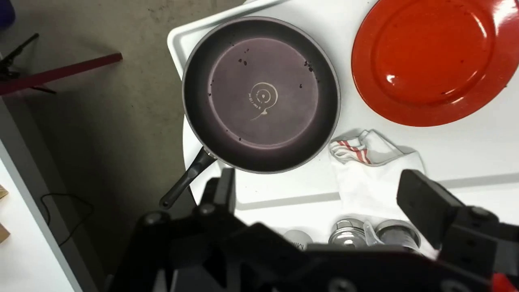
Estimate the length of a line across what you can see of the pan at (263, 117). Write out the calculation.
Physical size ~ 31.1 cm
Edge pixels: (183, 106), (331, 134)
Size in the image = sqrt((331 - 183)**2 + (134 - 106)**2) = 151 px
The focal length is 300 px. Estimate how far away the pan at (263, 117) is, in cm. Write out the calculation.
Depth = focal length * physical size / size in the image = 300 * 31.1 / 151 = 61.8 cm
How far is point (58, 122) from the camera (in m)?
1.735
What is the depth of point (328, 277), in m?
0.074
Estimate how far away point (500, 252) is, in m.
0.114
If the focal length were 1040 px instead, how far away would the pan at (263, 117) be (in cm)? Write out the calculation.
Depth = focal length * physical size / size in the image = 1040 * 31.1 / 151 = 214.2 cm
